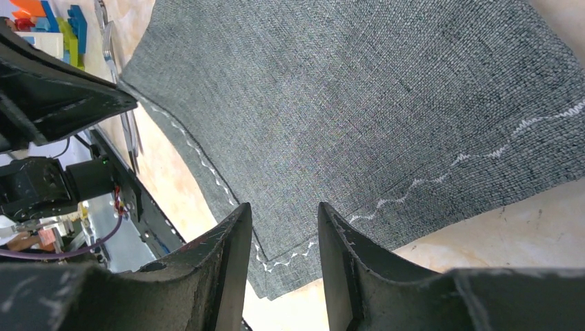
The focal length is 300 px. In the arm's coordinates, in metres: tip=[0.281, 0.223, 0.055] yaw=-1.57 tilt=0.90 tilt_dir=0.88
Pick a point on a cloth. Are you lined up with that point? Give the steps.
Cloth: pixel (386, 108)
Going straight down, the gripper lands at: (333, 185)
Offset right in the picture ≈ 0.028 m
Offset up in the picture ≈ 0.048 m
Picture right, in the arm's axes = (cos(yaw), sin(yaw)) = (cos(-1.57), sin(-1.57)) = (0.001, -1.000)
Picture up, in the arm's axes = (-sin(yaw), cos(yaw)) = (1.000, 0.001)
Move = offset right · picture right + offset up · picture up = 0.028 · (0.001, -1.000) + 0.048 · (1.000, 0.001) = (0.048, -0.028) m
New position = tip + move = (0.281, 0.223) + (0.048, -0.028) = (0.329, 0.195) m
Length of the move = √(0.048² + (-0.028)²) = 0.056 m
Lined up (within 0.02 m)? 0.056 ≥ 0.02, so no
